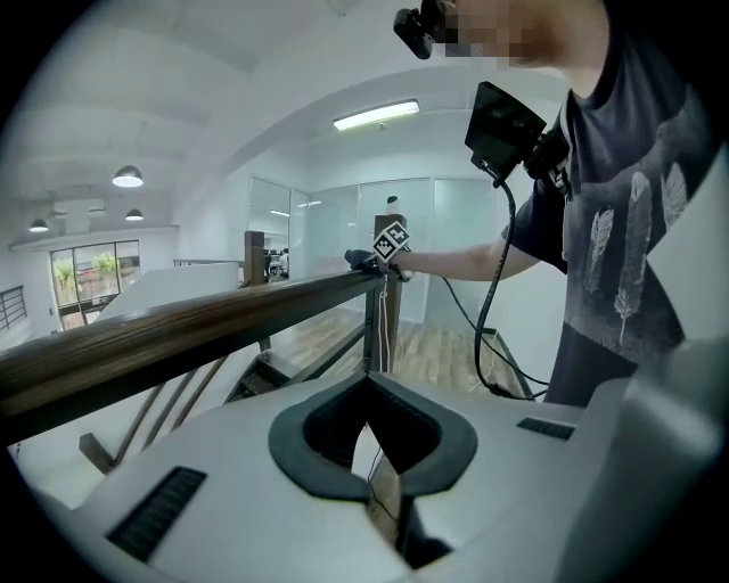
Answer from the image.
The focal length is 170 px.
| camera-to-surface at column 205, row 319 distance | 0.15 m. |
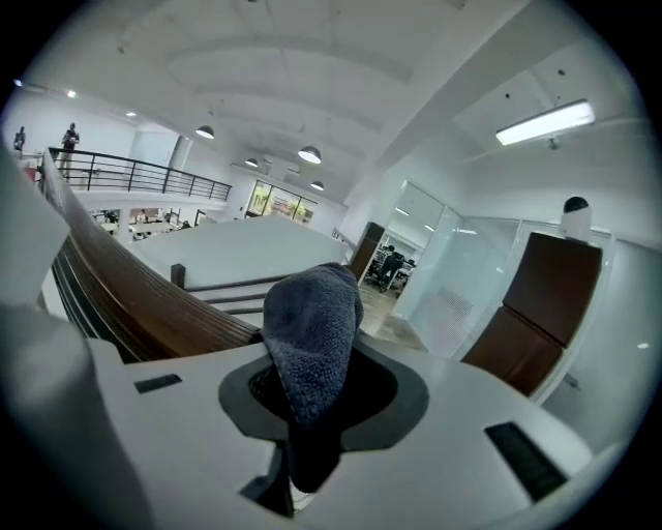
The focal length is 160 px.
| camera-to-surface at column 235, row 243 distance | 1.57 m. |
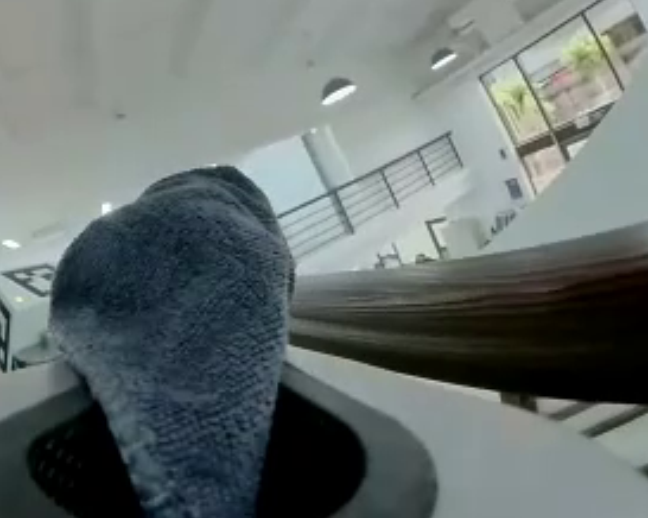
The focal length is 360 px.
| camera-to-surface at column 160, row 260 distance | 0.08 m. |
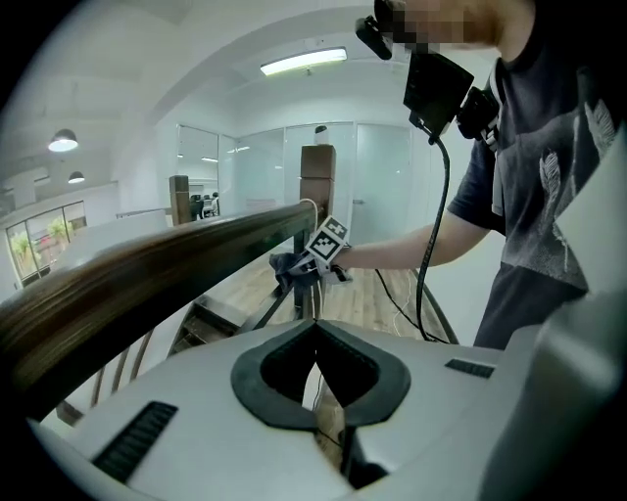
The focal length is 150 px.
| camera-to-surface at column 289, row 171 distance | 2.43 m. |
